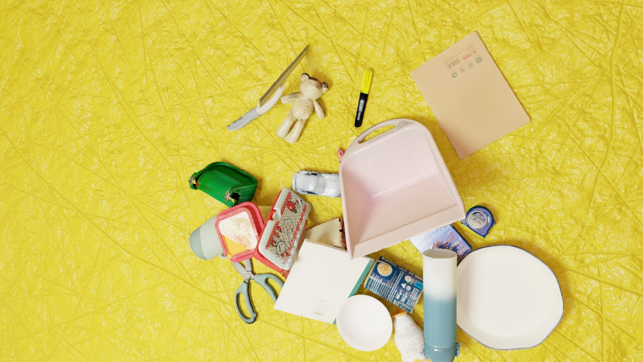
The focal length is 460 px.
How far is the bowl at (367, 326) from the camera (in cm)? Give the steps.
Edges: (336, 322), (392, 322)
Real size ≈ 12.0 cm
Size in the image = 392 - 336 = 56 px
Distance from the camera = focal length · real size / size in the image = 460 · 12.0 / 56 = 98.6 cm
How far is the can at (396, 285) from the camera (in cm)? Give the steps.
Edges: (370, 271), (419, 297)
Real size ≈ 11.3 cm
Size in the image = √((419 - 370)² + (297 - 271)²) = 55 px
Distance from the camera = focal length · real size / size in the image = 460 · 11.3 / 55 = 94.5 cm
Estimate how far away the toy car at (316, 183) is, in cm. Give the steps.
Edges: (291, 181), (340, 186)
Real size ≈ 10.7 cm
Size in the image = √((340 - 291)² + (186 - 181)²) = 49 px
Distance from the camera = focal length · real size / size in the image = 460 · 10.7 / 49 = 100.4 cm
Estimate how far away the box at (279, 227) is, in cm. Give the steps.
Edges: (297, 194), (270, 268)
Real size ≈ 16.4 cm
Size in the image = √((297 - 270)² + (268 - 194)²) = 79 px
Distance from the camera = focal length · real size / size in the image = 460 · 16.4 / 79 = 95.5 cm
